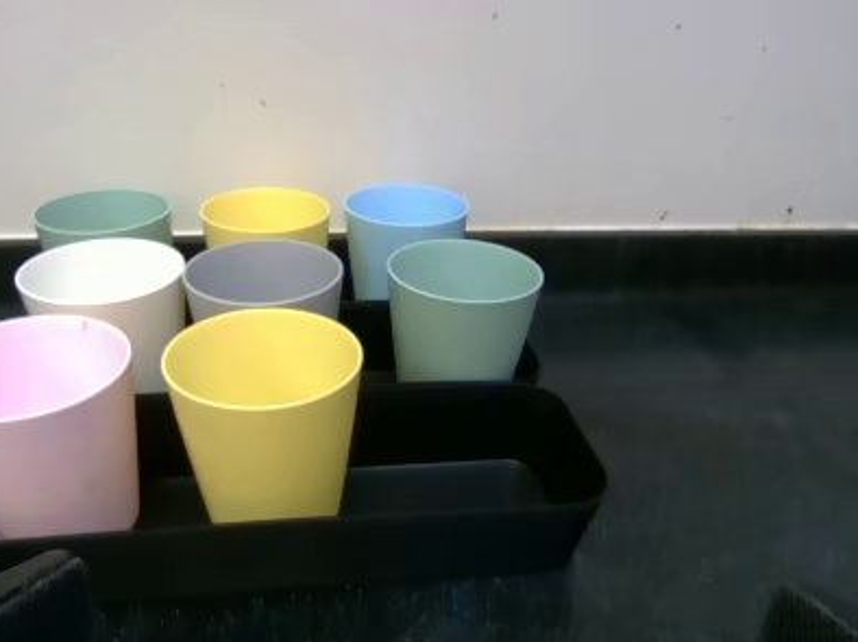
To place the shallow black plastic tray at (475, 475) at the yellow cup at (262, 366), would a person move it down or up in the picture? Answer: Up.
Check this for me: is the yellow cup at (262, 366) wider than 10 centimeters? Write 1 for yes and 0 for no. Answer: 0
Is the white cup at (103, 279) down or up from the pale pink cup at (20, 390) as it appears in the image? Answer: Up.
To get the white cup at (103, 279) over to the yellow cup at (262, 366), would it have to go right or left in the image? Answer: Right.
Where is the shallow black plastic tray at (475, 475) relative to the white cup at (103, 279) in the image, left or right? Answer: Right.
